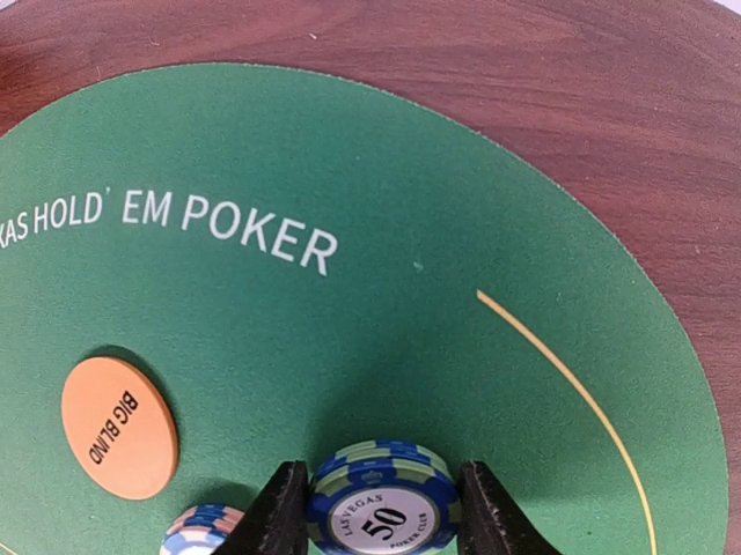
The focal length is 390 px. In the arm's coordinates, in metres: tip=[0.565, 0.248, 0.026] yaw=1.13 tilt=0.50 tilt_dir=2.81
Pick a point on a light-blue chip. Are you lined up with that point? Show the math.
Light-blue chip: at (203, 530)
Where the gripper would land: (382, 484)
Gap right in the image ≈ -0.051 m
Gap up in the image ≈ -0.018 m
Image right, in the arm's axes = (cos(yaw), sin(yaw)) = (cos(1.13), sin(1.13)) = (0.427, 0.904)
Image up, in the arm's axes = (-sin(yaw), cos(yaw)) = (-0.904, 0.427)
Move = gap right * image right + gap up * image up = -0.051 * (0.427, 0.904) + (-0.018) * (-0.904, 0.427) = (-0.006, -0.054) m
Goal = tip + move = (0.565, 0.248) + (-0.006, -0.054) = (0.559, 0.194) m
Distance to move = sqrt((-0.006)^2 + (-0.054)^2) = 0.054 m
Lined up (within 0.02 m)? 0.054 >= 0.02, so no
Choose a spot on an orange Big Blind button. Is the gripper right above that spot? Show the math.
Orange Big Blind button: at (119, 427)
Where the gripper would land: (382, 484)
Gap right in the image ≈ -0.084 m
Gap up in the image ≈ 0.008 m
Image right, in the arm's axes = (cos(yaw), sin(yaw)) = (cos(1.13), sin(1.13)) = (0.427, 0.904)
Image up, in the arm's axes = (-sin(yaw), cos(yaw)) = (-0.904, 0.427)
Move = gap right * image right + gap up * image up = -0.084 * (0.427, 0.904) + 0.008 * (-0.904, 0.427) = (-0.043, -0.073) m
Goal = tip + move = (0.565, 0.248) + (-0.043, -0.073) = (0.522, 0.175) m
Distance to move = sqrt((-0.043)^2 + (-0.073)^2) = 0.085 m
Lined up (within 0.02 m)? 0.085 >= 0.02, so no
